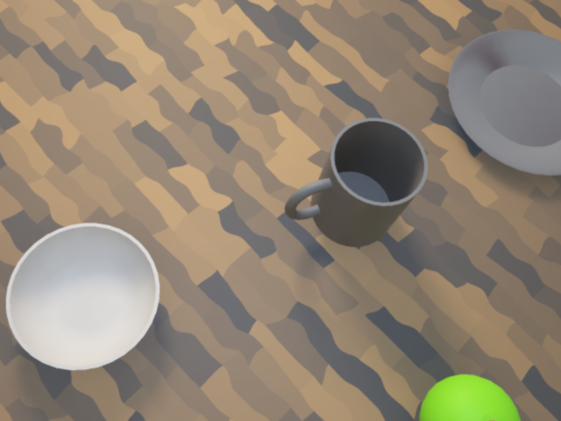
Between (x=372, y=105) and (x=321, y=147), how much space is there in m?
0.078

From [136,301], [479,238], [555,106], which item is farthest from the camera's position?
[555,106]

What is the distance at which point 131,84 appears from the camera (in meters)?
0.608

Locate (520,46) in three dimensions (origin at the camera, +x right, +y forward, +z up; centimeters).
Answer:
(26.9, 67.1, 18.4)

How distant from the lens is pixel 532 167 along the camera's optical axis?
60.6cm

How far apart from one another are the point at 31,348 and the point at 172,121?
258 mm

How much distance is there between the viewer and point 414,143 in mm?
504

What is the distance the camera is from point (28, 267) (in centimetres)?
49.7

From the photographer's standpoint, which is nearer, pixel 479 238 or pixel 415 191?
pixel 415 191

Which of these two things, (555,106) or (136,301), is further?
(555,106)

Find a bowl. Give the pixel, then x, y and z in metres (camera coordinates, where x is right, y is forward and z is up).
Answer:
(82,296), at (-0.176, 0.514, -0.077)

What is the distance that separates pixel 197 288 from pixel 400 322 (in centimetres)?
18.8

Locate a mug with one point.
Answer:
(371, 174)

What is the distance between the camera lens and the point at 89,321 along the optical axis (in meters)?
0.507

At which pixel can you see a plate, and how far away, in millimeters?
(532, 102), 653 millimeters

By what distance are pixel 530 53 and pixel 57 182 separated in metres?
0.530

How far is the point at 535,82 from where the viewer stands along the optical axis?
2.178 feet

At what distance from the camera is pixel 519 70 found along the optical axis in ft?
2.190

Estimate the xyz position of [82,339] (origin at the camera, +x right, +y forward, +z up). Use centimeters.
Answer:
(-17.1, 50.0, -11.2)

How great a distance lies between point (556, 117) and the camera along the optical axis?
648 mm
